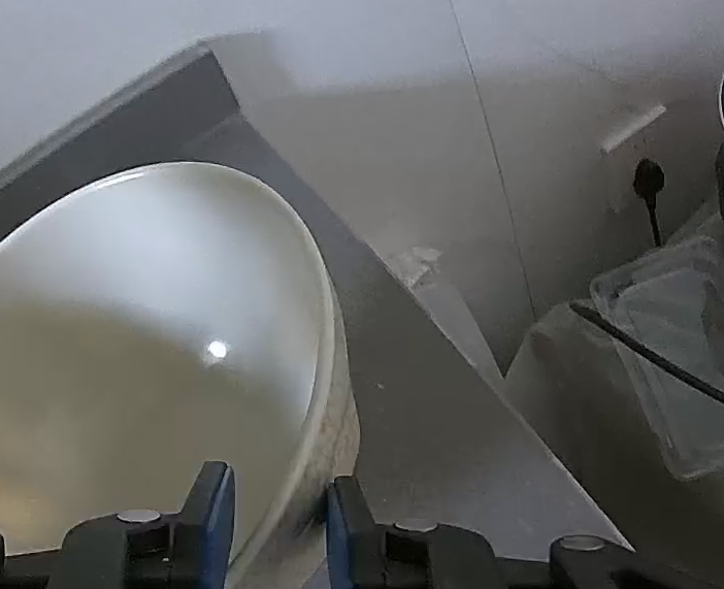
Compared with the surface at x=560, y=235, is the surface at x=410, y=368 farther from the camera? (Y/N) N
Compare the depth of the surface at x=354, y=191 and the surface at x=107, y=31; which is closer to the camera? surface at x=107, y=31
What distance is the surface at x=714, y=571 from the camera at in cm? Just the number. 45.3
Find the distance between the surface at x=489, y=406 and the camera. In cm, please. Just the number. 28.0
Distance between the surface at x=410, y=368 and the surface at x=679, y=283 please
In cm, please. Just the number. 36.6
